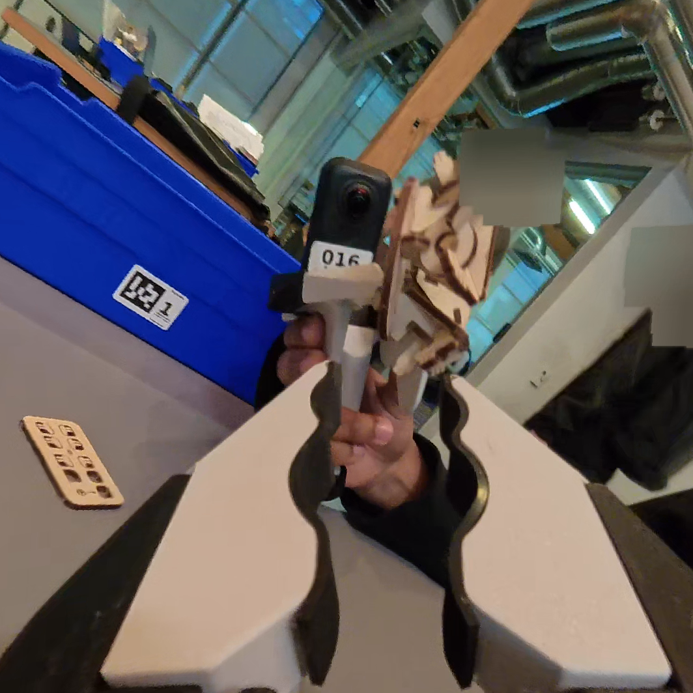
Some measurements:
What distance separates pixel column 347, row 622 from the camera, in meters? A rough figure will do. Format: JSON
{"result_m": 0.26}

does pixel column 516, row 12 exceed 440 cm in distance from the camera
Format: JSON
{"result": false}

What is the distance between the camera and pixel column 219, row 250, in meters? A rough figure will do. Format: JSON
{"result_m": 0.39}

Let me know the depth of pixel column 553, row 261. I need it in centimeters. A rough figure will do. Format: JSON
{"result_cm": 499}

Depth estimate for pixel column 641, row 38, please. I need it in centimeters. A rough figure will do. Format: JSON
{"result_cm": 250}

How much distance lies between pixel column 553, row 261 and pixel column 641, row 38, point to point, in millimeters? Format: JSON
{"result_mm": 2635}

